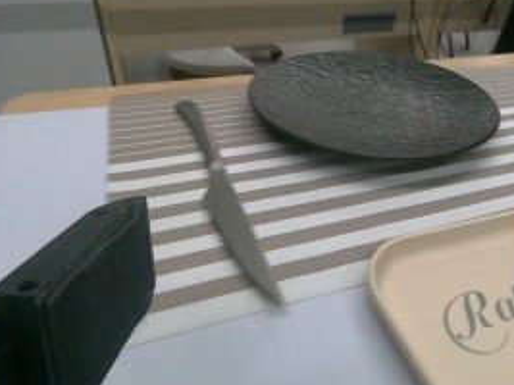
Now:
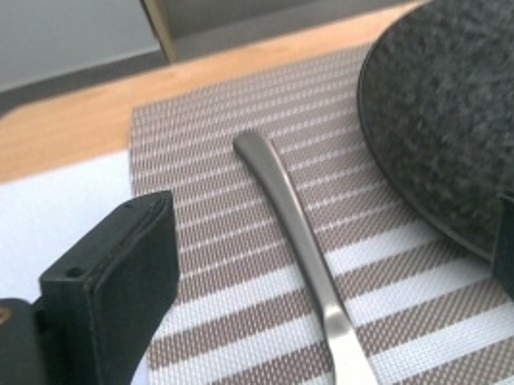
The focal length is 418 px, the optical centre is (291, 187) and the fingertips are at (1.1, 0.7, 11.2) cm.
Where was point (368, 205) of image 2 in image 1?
[251, 134]
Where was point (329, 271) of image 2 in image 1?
[219, 153]
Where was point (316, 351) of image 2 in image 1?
[203, 181]
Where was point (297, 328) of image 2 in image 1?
[194, 173]
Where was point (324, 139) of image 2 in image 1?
[231, 110]
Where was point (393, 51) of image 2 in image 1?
[271, 71]
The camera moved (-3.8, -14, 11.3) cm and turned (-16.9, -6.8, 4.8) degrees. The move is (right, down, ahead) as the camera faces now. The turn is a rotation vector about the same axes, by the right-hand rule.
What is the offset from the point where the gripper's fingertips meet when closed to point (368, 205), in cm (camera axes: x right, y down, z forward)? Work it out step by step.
Match in image 1: (251, 134)
Lens distortion: small
Corrected for the turn = (251, 134) rotated by (16.9, 6.8, -4.8) degrees = (290, 2)
Disparity in y = 2 - 205 = -203 px
Pixels from centre = 2 - 187 = -185 px
Depth = (focal length * move down - pixels from centre * move ahead) / disparity = (418 * (-14) - (-185) * 11.3) / (-203) = (-5852 - (-2090.5)) / (-203) = -3761.5 / (-203) = 18.5 cm
Right of the camera = (x - centre x) * depth / focal length = (368 - 291) * 18.5 / 418 = 3.4 cm
Down from the camera = (y - centre y) * depth / focal length = (205 - 187) * 18.5 / 418 = 0.8 cm
From the fingertips = (right, down, depth) - fingertips = (3.4, 0.8, 18.5) - (1.1, 0.7, 11.2) = (2.3, 0.1, 7.3) cm
Would closing now pinch that exact spot? no
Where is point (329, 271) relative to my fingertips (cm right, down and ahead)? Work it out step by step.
Match in image 1: (219, 153)
Lens distortion: small
Corrected for the turn = (219, 153) rotated by (16.9, 6.8, -4.8) degrees = (258, 28)
Disparity in y = 28 - 271 = -243 px
Pixels from centre = 28 - 187 = -159 px
Depth = (focal length * move down - pixels from centre * move ahead) / disparity = (418 * (-14) - (-159) * 11.3) / (-243) = (-5852 - (-1796.7)) / (-243) = -4055.3 / (-243) = 16.7 cm
Right of the camera = (x - centre x) * depth / focal length = (329 - 291) * 16.7 / 418 = 1.5 cm
Down from the camera = (y - centre y) * depth / focal length = (271 - 187) * 16.7 / 418 = 3.4 cm
From the fingertips = (right, down, depth) - fingertips = (1.5, 3.4, 16.7) - (1.1, 0.7, 11.2) = (0.4, 2.7, 5.5) cm
Would closing now pinch that exact spot? no
